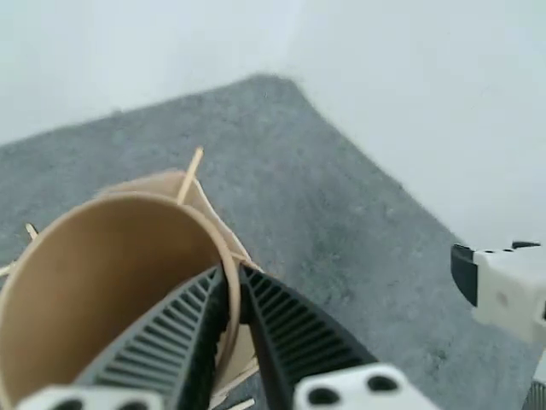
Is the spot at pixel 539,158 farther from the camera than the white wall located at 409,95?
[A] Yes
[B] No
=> [B]
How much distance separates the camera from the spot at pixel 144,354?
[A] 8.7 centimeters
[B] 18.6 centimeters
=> [A]
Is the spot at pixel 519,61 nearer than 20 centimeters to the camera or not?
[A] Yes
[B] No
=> [B]
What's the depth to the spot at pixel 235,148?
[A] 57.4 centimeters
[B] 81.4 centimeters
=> [A]
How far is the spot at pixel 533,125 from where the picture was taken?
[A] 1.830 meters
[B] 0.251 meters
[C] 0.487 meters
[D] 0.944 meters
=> [C]
